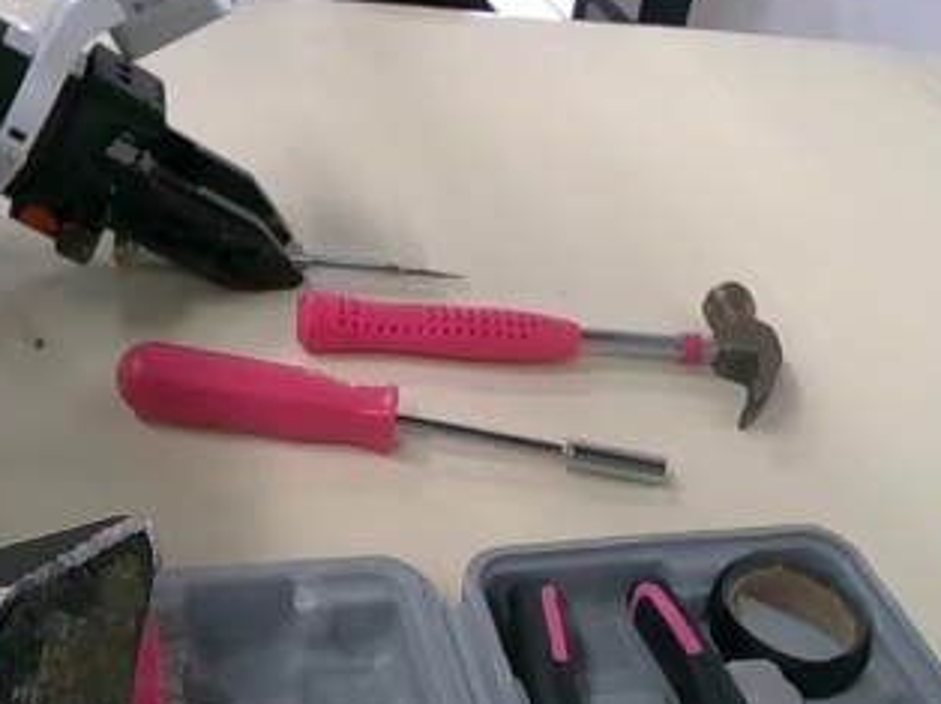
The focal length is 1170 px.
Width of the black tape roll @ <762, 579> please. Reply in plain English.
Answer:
Approximately 0.043 metres.
